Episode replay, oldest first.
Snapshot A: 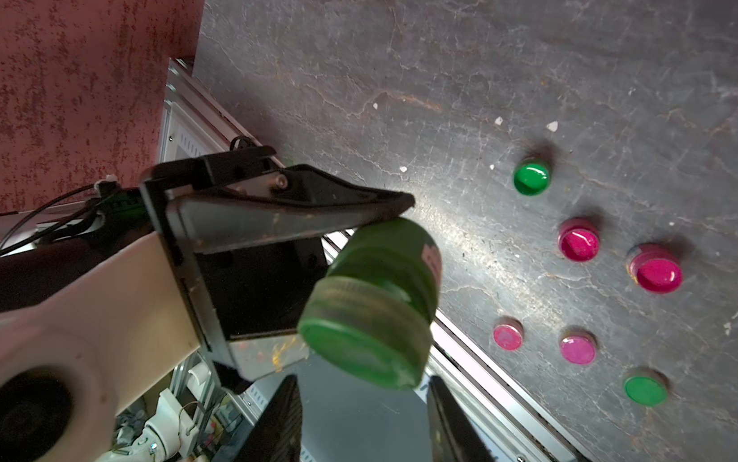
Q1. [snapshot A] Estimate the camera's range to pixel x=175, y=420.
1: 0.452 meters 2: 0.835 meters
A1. 2

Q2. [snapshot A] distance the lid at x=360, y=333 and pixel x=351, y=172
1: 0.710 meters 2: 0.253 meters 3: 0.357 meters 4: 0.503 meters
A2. 3

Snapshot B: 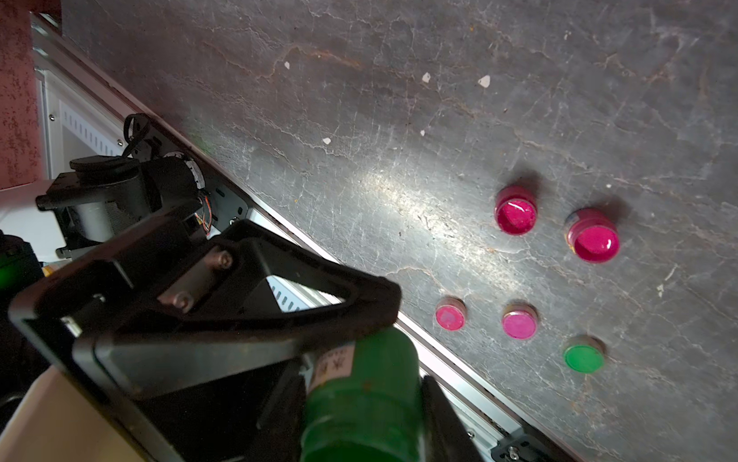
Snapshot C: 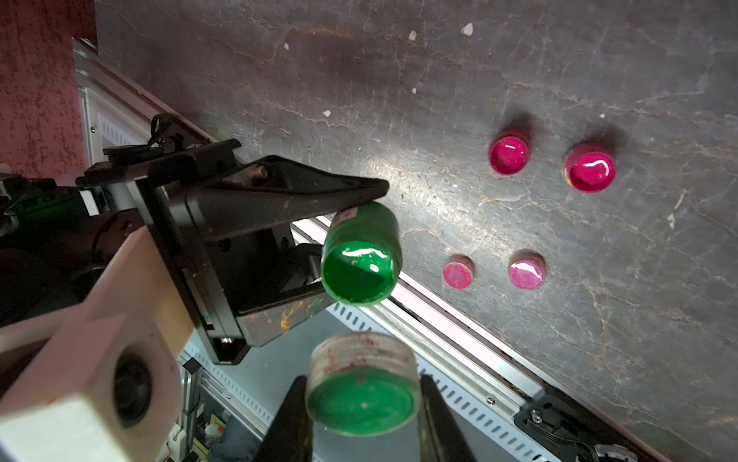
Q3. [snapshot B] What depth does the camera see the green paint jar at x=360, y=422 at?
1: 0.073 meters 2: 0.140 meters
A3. 1

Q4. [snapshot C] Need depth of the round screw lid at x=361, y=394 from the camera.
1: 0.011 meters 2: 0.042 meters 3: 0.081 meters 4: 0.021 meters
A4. 3

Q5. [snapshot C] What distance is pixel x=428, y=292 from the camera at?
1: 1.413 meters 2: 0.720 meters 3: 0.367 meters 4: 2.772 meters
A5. 3

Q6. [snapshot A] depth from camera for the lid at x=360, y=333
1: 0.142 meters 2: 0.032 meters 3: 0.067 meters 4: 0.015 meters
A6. 3

